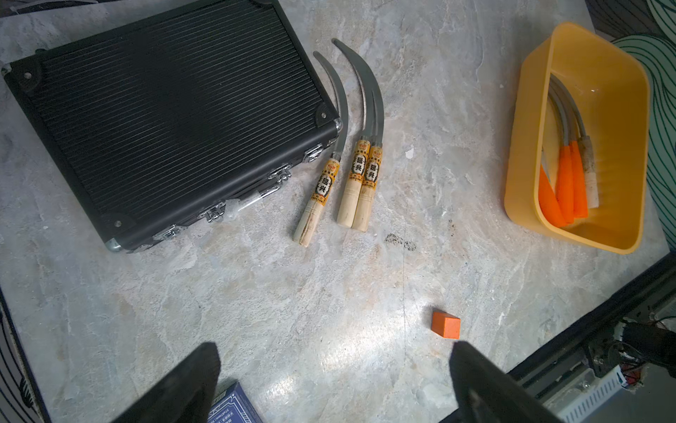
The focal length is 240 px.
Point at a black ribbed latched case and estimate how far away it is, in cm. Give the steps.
Position in the image: (170, 109)
Opposite edges: (58, 166), (299, 44)
Apparent size = √((299 - 58)² + (166 - 44)²) = 270 px
Real size ≈ 29.2 cm
Distance = focal length · real size / apparent size = 240 · 29.2 / 270 = 26.0 cm
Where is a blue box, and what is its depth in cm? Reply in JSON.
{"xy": [231, 409], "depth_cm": 29.8}
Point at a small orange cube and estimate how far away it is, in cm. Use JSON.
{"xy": [444, 322], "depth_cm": 36.6}
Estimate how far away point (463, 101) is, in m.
0.44
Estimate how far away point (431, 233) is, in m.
0.40
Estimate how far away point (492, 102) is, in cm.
45.2
